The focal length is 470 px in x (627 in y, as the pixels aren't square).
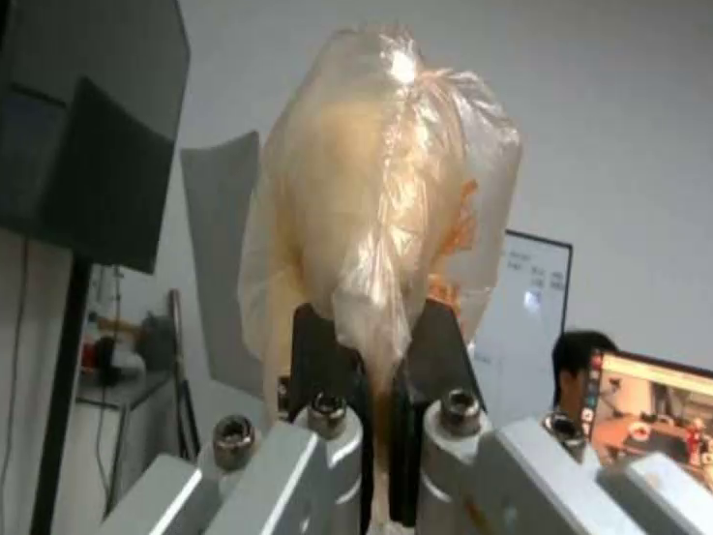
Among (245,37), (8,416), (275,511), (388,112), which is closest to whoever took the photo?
(275,511)

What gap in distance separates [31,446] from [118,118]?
2.235ft

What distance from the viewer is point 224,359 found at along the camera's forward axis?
1821mm

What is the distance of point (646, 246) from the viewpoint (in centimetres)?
316.6

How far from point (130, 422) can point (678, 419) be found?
1730 mm

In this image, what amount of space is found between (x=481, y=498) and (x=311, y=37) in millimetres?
3028

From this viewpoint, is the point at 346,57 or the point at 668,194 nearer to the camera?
the point at 346,57

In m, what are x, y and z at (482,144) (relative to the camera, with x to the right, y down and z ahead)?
(0.035, -0.026, 0.136)

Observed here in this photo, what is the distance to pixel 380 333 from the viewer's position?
0.359ft

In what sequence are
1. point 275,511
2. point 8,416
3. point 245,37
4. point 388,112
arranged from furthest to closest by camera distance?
point 245,37
point 8,416
point 388,112
point 275,511

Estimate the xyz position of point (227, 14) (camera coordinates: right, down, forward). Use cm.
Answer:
(-78.0, -114.1, 283.5)

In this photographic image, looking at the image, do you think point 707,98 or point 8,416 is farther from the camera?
point 707,98

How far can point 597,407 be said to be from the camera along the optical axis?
3.889 feet

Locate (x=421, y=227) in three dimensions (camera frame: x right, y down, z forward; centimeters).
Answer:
(1.6, -0.7, 11.9)

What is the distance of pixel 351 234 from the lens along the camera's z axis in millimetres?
116

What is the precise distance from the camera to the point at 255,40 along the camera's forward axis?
2854mm

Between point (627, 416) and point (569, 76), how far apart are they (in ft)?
7.96

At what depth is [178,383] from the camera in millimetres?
2561

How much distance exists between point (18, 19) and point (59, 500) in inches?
47.65

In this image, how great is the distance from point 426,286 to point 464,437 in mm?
37

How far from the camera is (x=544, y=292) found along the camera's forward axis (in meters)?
3.06

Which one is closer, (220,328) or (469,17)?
(220,328)

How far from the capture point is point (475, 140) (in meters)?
0.14
